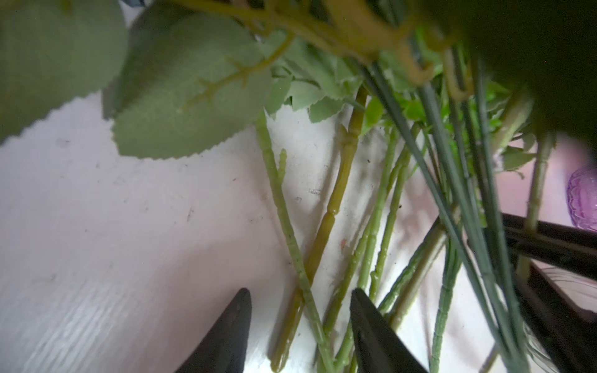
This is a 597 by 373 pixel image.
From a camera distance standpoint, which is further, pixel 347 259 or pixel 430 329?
pixel 430 329

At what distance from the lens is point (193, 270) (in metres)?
0.090

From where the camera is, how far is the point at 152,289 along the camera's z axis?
0.273ft

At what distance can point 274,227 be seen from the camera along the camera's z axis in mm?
107

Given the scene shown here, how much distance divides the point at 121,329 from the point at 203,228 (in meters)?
0.043

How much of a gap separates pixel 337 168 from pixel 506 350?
0.343 ft

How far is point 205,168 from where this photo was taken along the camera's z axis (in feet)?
0.311

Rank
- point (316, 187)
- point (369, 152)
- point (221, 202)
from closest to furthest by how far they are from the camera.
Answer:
point (221, 202), point (316, 187), point (369, 152)

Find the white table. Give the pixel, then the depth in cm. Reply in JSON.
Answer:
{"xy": [113, 226], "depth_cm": 7.9}

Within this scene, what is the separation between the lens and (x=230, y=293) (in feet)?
0.315

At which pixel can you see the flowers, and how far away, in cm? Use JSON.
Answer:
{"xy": [344, 180], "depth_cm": 12.1}

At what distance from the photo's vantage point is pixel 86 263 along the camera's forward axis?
0.075m

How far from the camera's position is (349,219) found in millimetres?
129

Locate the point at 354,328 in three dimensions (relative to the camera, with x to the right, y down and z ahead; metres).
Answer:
(0.020, 0.050, 0.078)

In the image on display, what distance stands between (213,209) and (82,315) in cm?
5.4

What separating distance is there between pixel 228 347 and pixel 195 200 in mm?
55

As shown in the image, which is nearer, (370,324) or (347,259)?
(370,324)

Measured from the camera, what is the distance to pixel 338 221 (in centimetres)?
12.5

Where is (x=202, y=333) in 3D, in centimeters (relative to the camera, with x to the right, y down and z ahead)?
(-4.2, 6.0, 9.0)
